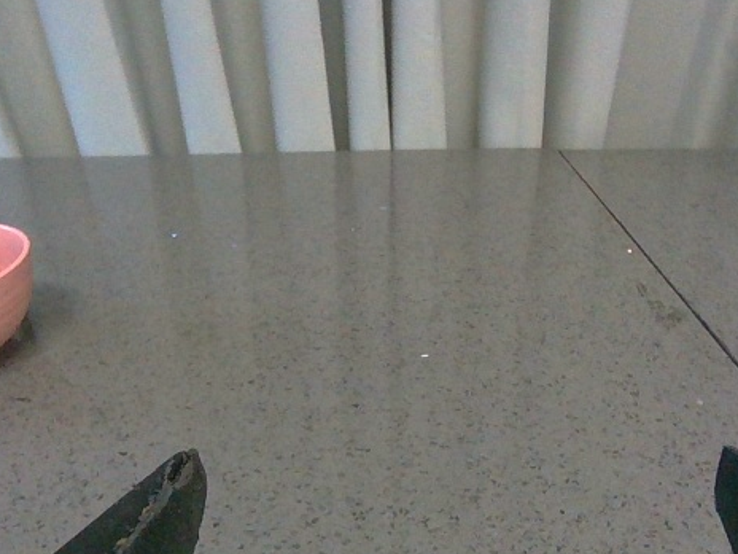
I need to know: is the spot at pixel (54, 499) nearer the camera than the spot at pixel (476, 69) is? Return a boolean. true
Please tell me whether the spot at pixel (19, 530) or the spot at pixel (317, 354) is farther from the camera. the spot at pixel (317, 354)
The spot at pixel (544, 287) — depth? 420 mm
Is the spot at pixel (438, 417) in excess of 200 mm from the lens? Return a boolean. true
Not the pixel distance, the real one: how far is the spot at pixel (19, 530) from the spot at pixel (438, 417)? 182 mm
